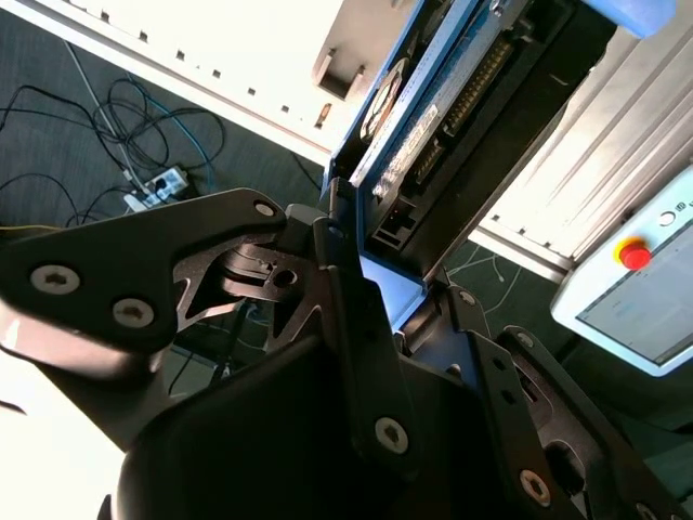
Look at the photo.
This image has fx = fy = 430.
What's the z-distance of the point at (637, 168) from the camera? 47.9 centimetres
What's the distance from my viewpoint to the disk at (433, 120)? 12.3 centimetres
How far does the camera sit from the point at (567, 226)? 52.2 centimetres
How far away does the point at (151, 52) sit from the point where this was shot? 44.3 centimetres
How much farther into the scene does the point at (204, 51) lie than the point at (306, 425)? 37.3 centimetres
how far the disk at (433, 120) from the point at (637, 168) 47.3 centimetres
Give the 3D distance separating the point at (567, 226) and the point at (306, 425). 53.7 centimetres
